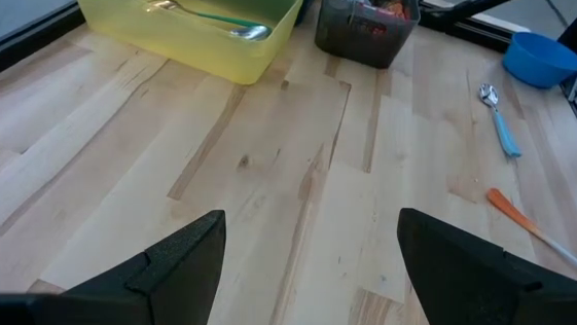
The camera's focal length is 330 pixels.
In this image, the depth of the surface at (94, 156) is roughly 300 mm.
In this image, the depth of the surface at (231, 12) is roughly 527 mm.
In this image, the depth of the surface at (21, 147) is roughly 290 mm.
